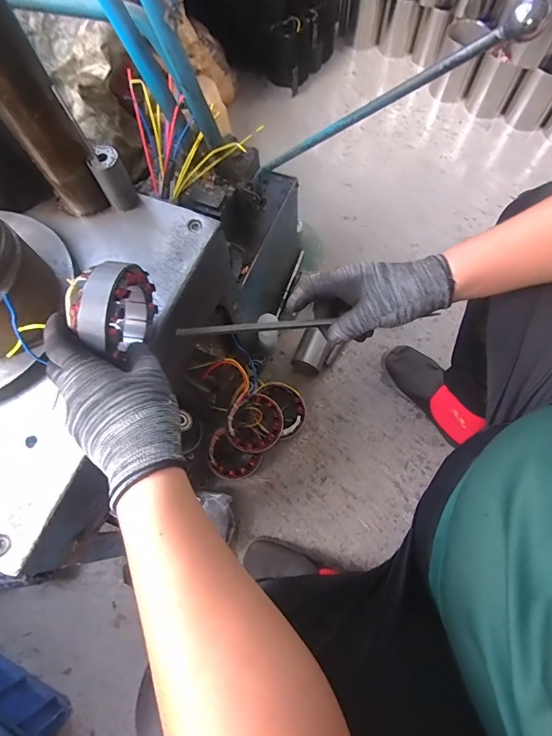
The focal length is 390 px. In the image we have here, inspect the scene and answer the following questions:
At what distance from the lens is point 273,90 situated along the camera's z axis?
1.26 meters

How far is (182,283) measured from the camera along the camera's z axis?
0.49 m

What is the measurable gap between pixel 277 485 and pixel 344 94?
120.7 centimetres

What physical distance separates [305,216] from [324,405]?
0.54 metres

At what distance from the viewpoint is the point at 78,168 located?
47.5 centimetres

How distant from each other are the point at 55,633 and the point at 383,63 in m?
1.79

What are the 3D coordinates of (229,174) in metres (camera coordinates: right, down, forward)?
(-0.079, -0.324, 0.652)

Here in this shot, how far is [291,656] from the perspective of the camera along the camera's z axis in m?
0.27

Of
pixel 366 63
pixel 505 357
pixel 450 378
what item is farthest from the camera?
pixel 366 63

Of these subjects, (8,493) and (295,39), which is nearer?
(8,493)

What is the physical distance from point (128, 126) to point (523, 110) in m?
1.15

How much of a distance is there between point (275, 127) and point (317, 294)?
103.4 centimetres

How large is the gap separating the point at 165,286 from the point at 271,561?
0.53 meters

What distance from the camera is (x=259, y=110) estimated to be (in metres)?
1.23

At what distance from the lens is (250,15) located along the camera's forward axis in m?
1.09

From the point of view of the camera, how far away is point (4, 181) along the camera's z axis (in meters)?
0.51

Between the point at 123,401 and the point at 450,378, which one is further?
the point at 450,378

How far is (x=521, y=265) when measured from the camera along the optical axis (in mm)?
357

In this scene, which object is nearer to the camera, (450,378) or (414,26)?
(450,378)

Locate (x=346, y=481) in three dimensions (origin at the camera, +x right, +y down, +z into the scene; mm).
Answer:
(148, 237, 819)

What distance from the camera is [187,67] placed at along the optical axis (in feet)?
1.63

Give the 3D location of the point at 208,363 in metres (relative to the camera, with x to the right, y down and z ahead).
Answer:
(-0.140, -0.009, 0.812)

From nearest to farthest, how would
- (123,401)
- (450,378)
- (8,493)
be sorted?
(123,401) < (8,493) < (450,378)
